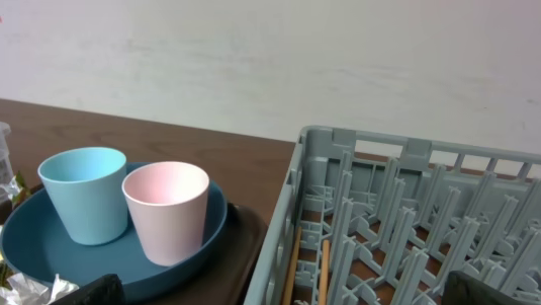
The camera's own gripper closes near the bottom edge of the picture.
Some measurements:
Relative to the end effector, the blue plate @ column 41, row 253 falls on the left.
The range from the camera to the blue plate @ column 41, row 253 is 11.9 inches.
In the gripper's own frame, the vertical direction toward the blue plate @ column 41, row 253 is down.
